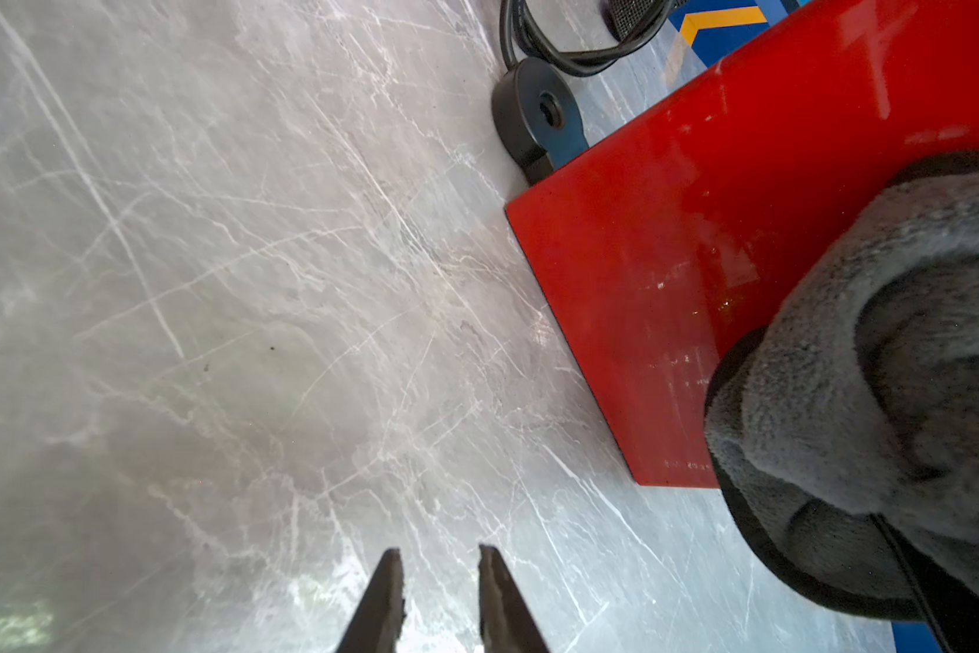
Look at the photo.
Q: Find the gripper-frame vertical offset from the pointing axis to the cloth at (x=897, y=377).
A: 31 mm up
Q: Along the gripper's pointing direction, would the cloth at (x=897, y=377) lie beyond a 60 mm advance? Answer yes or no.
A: No
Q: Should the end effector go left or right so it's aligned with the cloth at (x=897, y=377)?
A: Right
